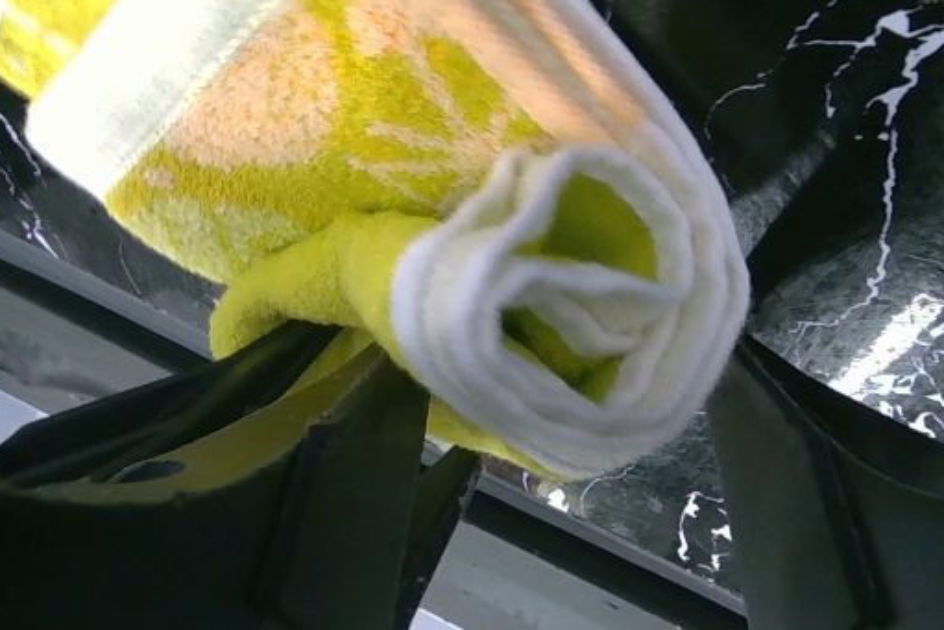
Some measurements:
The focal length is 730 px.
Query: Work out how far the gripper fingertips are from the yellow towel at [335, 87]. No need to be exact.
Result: Approx. 7 centimetres.
